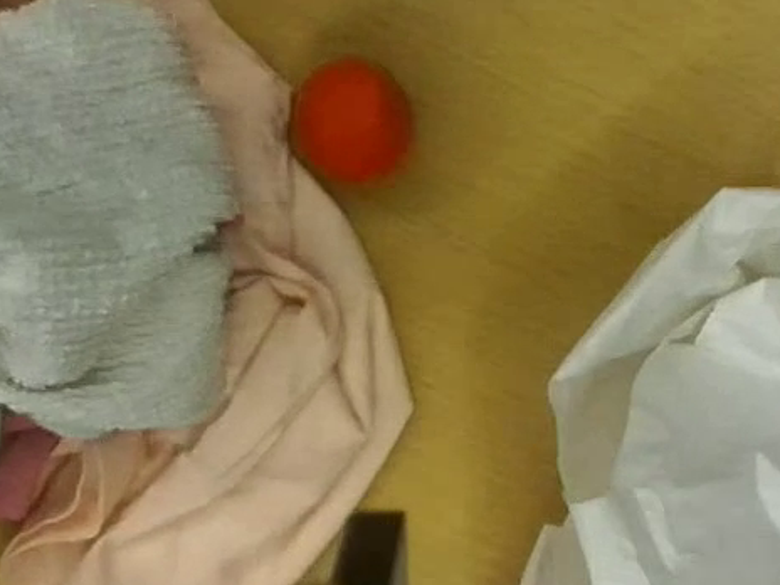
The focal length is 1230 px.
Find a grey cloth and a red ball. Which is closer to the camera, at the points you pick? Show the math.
Grey cloth: pixel (12, 264), depth ≈ 36.9 cm
Red ball: pixel (348, 101), depth ≈ 45.7 cm
Depths: 36.9 < 45.7
Closer: grey cloth
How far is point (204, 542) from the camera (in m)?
0.510
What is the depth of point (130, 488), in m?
0.505
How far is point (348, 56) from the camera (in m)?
0.490
